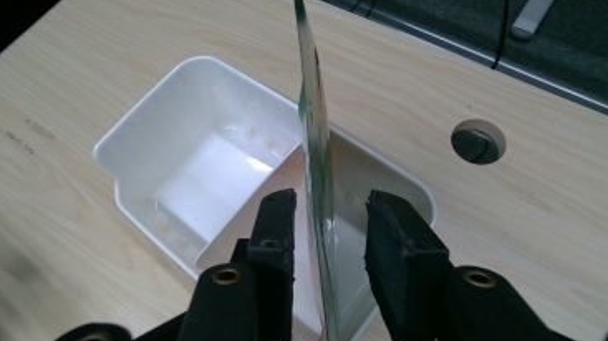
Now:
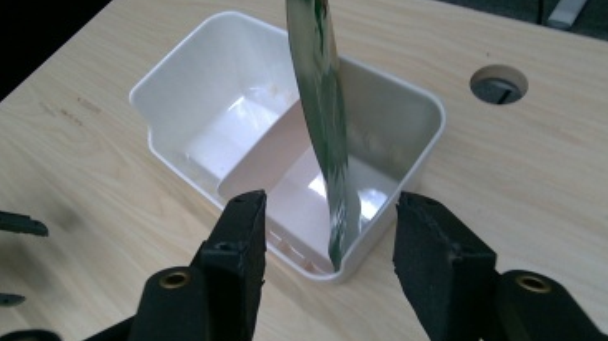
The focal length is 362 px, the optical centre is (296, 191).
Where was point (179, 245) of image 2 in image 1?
[151, 304]
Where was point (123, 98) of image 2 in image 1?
[81, 124]
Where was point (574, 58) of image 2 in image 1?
[549, 119]
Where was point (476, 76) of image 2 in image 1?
[457, 129]
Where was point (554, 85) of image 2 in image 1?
[530, 146]
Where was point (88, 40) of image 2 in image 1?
[36, 47]
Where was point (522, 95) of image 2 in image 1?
[500, 154]
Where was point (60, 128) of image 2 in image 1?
[7, 155]
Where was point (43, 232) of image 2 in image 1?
out of view
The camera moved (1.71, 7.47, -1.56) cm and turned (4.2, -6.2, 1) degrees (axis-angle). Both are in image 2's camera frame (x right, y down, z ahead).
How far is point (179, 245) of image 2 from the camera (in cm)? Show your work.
Match in image 1: (151, 304)
Lens distortion: small
Without the rotation = (151, 304) rotated by (-4.2, 6.2, -1) degrees = (194, 331)
Shift in y = 331 - 245 = 86 px
Pixels from centre = 331 - 191 = 140 px
Depth = (focal length × move down - pixels from centre × move ahead) / shift = (362 × 7.47 - 140 × (-1.56)) / 86 = (2704.14 - (-218.4)) / 86 = 2922.54 / 86 = 34.0 cm
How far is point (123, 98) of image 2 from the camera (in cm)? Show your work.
Match in image 1: (81, 124)
Lens distortion: small
Without the rotation = (81, 124) rotated by (-4.2, 6.2, -1) degrees = (132, 157)
Shift in y = 157 - 98 = 59 px
Pixels from centre = 157 - 191 = -34 px
Depth = (focal length × move down - pixels from centre × move ahead) / shift = (362 × 7.47 - (-34) × (-1.56)) / 59 = (2704.14 - 53.04) / 59 = 2651.1 / 59 = 44.9 cm
